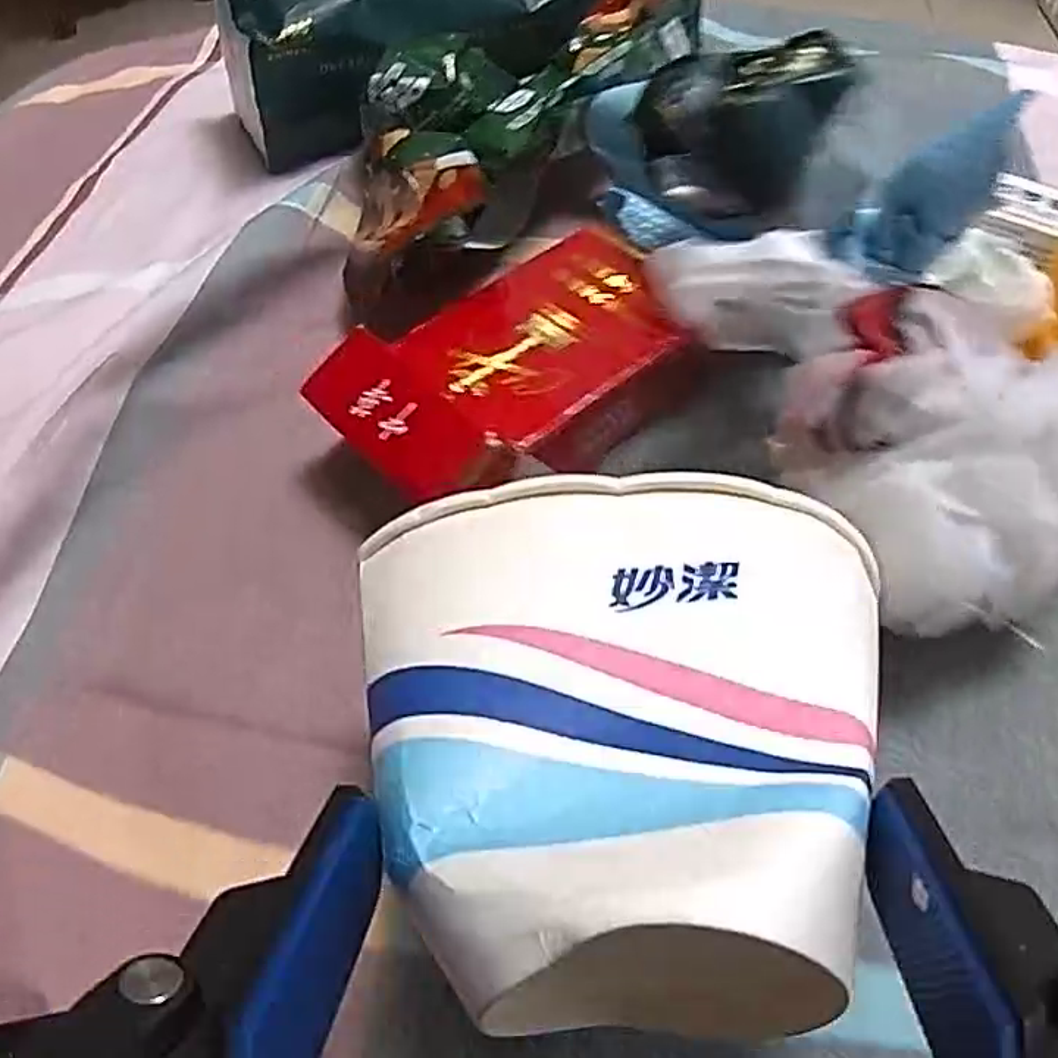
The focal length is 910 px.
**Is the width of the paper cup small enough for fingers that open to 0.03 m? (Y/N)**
N.

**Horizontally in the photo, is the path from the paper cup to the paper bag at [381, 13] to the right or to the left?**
left

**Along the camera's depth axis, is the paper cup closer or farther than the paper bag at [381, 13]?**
closer

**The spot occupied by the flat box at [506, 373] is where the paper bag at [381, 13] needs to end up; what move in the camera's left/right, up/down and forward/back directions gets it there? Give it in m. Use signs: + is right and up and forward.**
(+0.067, -0.168, -0.076)

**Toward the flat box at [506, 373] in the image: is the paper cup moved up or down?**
up

